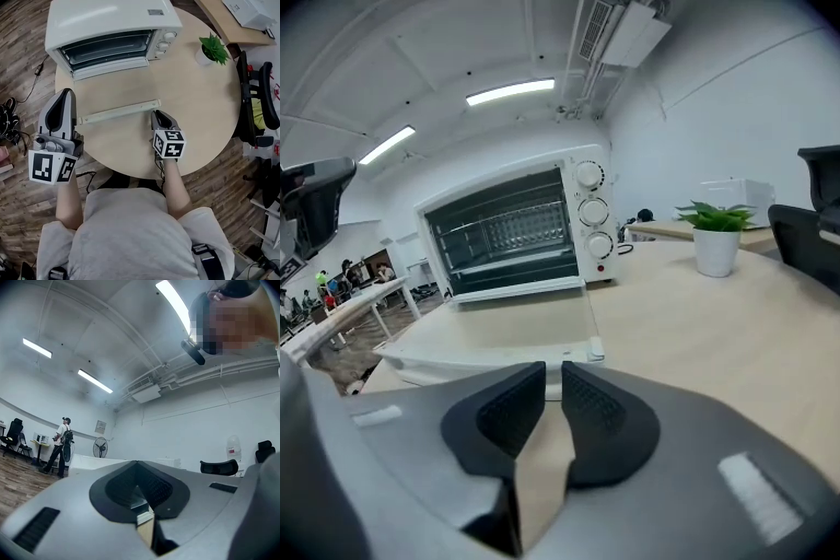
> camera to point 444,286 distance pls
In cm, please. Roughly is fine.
36
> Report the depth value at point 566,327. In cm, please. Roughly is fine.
23
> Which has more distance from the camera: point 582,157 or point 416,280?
point 416,280
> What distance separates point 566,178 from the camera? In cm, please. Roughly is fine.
27
